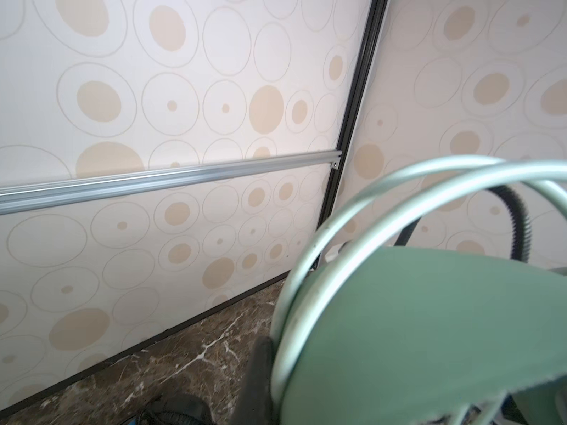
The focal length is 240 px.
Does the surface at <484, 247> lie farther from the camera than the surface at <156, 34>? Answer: yep
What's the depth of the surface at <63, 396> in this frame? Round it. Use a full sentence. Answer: The distance from the camera to the surface at <63, 396> is 49 cm.
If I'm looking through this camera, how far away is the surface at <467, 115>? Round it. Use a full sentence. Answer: Seen from the camera, the surface at <467, 115> lies at a depth of 56 cm.
